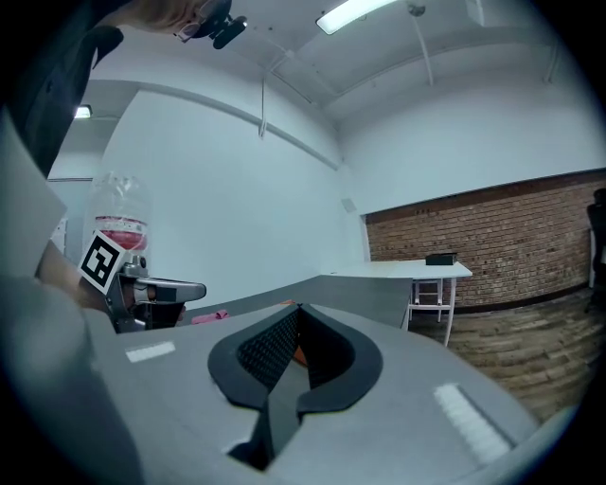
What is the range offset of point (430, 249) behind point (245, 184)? 0.46 m
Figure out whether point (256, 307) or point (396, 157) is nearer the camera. point (256, 307)
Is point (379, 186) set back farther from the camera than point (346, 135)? no
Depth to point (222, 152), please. 0.79 m
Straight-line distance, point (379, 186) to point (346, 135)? 1.01 m
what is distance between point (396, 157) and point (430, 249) 1.19 m
